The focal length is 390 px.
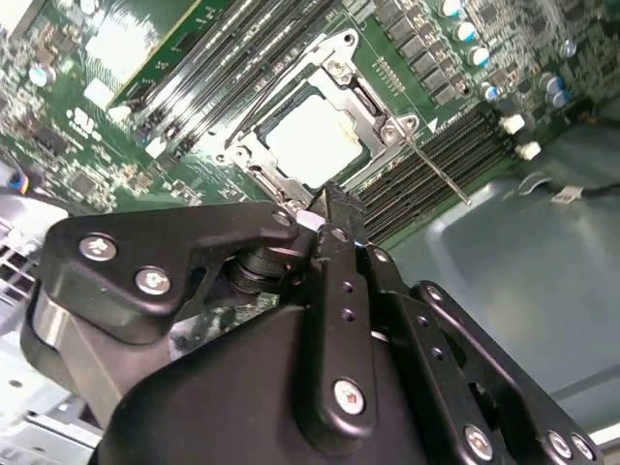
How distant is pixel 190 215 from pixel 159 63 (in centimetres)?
11.5

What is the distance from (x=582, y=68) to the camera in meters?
0.199

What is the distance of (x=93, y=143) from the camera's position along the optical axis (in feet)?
0.709

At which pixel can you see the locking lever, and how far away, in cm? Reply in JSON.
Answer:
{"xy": [437, 170], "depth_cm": 21.9}

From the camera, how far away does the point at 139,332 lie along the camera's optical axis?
67 mm

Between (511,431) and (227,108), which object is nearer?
(511,431)

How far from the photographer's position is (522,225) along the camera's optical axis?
20.2 cm

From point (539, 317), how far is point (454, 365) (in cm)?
10.5

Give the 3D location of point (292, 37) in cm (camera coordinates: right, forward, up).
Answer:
(-0.8, 18.7, 9.5)

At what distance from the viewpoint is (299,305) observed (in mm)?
90

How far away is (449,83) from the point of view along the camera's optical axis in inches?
7.82

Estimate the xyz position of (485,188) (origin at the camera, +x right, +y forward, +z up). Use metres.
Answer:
(0.109, 0.235, 0.026)

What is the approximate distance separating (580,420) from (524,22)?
0.580 ft

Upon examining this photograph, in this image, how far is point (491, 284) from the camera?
19.1 centimetres

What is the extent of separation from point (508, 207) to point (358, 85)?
4.28 inches

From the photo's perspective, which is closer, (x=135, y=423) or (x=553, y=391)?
(x=135, y=423)

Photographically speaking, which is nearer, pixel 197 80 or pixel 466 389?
pixel 466 389

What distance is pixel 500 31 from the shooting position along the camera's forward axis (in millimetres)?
189
